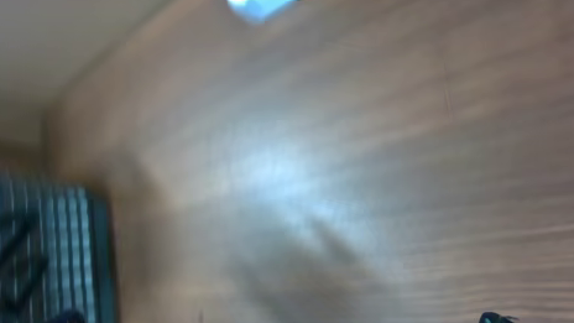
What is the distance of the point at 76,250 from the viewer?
73.8cm

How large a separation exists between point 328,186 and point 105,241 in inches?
20.62

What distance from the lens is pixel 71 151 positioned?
0.947 metres

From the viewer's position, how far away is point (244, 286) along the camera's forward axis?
0.575 meters

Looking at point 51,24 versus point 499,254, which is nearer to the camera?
point 499,254

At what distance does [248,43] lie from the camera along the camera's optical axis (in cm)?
62.2

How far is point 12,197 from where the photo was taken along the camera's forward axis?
0.677 meters

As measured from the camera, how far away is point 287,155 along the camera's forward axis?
554 millimetres

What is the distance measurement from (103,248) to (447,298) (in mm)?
656

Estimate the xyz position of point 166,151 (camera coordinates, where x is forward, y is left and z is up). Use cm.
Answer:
(71.9, 21.7, 1.7)

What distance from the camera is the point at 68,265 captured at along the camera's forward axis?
2.358ft

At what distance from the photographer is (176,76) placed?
724 millimetres

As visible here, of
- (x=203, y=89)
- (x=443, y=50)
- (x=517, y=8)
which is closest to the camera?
(x=517, y=8)

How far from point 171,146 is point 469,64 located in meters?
0.495

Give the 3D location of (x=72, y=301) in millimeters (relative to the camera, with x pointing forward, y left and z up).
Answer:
(704, 389, -253)

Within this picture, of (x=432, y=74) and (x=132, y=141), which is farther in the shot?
(x=132, y=141)

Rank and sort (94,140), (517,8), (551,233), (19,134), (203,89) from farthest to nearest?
(19,134) → (94,140) → (203,89) → (517,8) → (551,233)

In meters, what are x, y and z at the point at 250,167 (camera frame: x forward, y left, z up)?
(0.591, 0.054, -0.010)

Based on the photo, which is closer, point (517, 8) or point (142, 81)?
point (517, 8)

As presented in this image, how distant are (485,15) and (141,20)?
25.09 inches

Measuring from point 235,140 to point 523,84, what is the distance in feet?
1.257

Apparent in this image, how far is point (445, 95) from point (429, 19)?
0.091 meters

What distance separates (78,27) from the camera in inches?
31.33
